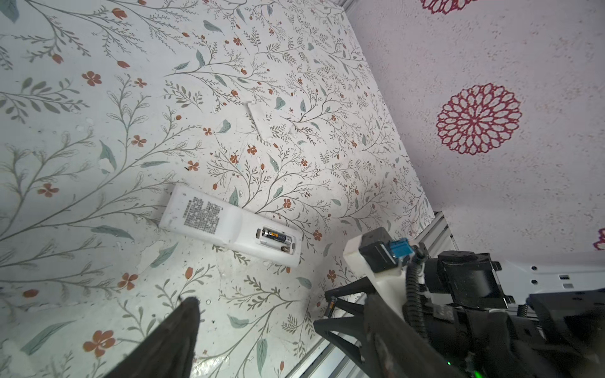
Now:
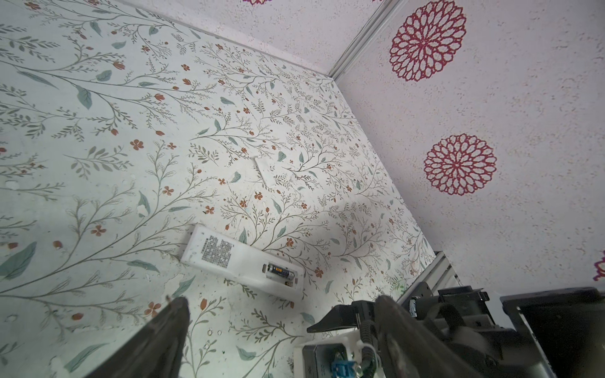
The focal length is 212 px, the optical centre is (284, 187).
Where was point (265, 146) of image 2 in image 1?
[260, 90]
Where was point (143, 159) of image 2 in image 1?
[103, 98]
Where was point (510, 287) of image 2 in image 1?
[505, 248]
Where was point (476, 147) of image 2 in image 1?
[501, 101]
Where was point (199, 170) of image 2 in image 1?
[179, 116]
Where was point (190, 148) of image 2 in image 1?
[165, 87]
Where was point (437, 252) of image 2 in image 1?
[436, 213]
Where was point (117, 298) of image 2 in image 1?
[82, 271]
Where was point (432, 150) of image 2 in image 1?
[449, 103]
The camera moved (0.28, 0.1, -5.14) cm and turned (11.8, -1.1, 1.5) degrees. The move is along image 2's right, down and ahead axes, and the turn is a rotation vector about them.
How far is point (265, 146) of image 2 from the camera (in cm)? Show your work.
Same point in image 1: (260, 90)
Lens distortion: small, but non-square pixels can throw off triangulation
Depth by eye: about 45.5 cm
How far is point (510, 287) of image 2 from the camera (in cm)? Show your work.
Same point in image 1: (505, 248)
Lens distortion: small, but non-square pixels can throw off triangulation
Depth by eye: about 57.8 cm
